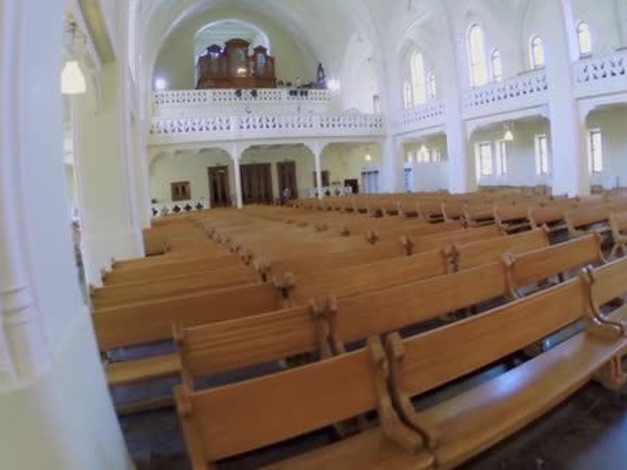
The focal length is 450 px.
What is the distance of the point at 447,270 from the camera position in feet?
13.8

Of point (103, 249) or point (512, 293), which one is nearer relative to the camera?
point (512, 293)

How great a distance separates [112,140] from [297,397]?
639cm

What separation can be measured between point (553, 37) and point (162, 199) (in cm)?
1960

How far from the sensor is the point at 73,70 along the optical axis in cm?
441

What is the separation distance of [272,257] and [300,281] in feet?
4.89

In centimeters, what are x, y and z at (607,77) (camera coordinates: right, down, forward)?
(733, -393, 1071)

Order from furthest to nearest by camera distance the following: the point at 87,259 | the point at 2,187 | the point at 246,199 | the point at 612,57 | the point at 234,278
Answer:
the point at 246,199 > the point at 612,57 > the point at 87,259 > the point at 234,278 > the point at 2,187

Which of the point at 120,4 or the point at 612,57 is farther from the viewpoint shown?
the point at 612,57

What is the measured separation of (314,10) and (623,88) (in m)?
18.3

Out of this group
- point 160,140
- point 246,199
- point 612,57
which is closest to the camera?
point 612,57

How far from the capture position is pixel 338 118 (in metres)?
19.9

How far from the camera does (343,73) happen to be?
82.7ft

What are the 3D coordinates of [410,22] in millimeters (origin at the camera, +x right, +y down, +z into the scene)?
(3999, -8725, 18230)

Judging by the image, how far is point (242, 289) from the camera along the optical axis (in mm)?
3418

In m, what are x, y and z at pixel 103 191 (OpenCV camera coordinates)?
(-3.18, -0.66, 7.13)

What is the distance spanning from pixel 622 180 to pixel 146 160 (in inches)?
650

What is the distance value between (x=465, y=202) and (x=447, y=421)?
28.0 ft

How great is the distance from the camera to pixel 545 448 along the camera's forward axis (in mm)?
2257

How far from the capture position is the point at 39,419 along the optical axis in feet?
5.28

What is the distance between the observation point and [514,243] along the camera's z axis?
4.78 m

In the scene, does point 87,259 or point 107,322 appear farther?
point 87,259

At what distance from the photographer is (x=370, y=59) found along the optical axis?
77.8ft
